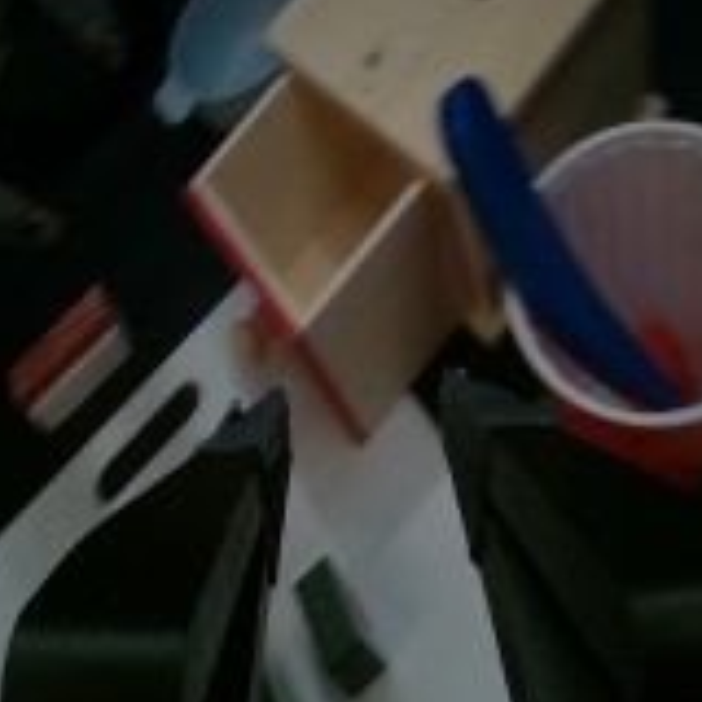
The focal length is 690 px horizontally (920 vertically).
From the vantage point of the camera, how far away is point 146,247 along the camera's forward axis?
0.48 meters

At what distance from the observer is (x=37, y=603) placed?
7.5 centimetres

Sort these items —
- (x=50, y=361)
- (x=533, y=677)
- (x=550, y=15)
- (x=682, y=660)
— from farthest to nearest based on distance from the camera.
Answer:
(x=50, y=361)
(x=550, y=15)
(x=533, y=677)
(x=682, y=660)

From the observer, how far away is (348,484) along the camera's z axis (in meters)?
0.35

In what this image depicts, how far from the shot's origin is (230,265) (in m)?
0.45

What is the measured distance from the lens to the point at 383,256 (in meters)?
0.32

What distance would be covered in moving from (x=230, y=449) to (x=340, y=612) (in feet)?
0.67

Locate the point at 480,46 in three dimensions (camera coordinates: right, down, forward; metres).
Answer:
(0.061, -0.108, 0.324)

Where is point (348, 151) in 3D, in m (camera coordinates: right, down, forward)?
(-0.002, -0.092, 0.420)

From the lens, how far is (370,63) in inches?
13.60

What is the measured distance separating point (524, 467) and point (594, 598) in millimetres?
22

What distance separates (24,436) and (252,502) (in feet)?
1.27

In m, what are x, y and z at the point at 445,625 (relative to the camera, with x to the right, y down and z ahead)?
(0.043, 0.093, 0.315)

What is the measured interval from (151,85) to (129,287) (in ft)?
0.50

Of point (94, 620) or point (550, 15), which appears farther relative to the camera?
point (550, 15)

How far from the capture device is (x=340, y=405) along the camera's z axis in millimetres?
353

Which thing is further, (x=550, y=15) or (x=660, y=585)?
(x=550, y=15)

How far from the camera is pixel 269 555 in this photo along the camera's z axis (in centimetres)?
12.9

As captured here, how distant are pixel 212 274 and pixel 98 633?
1.271ft

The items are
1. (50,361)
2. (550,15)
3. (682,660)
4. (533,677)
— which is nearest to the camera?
(682,660)

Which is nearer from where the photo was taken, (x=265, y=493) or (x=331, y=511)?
(x=265, y=493)

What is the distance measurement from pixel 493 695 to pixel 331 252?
0.698 feet

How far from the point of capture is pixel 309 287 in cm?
41.4
